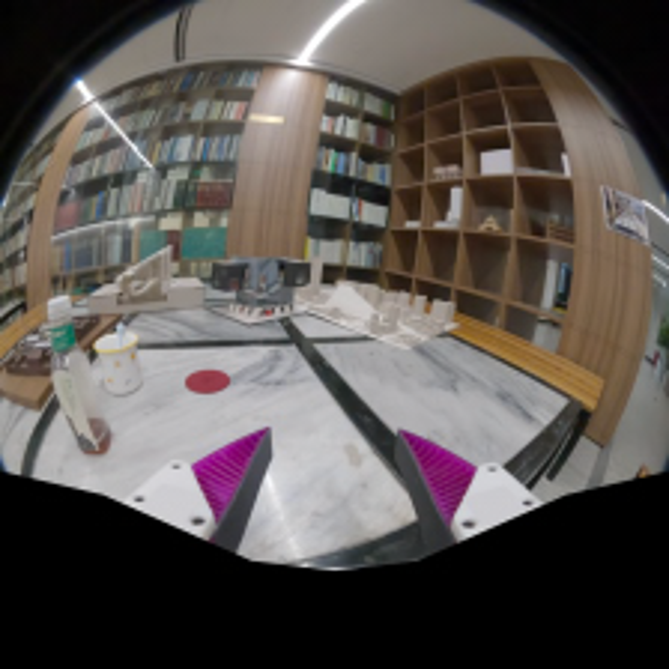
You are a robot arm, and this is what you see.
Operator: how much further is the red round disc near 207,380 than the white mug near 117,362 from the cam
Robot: 13.2 centimeters
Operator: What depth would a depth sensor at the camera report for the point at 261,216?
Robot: 218.8 centimeters
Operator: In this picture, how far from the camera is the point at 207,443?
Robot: 30.1 centimeters
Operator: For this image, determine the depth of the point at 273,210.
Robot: 221.0 centimeters
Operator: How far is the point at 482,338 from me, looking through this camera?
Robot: 123.5 centimeters
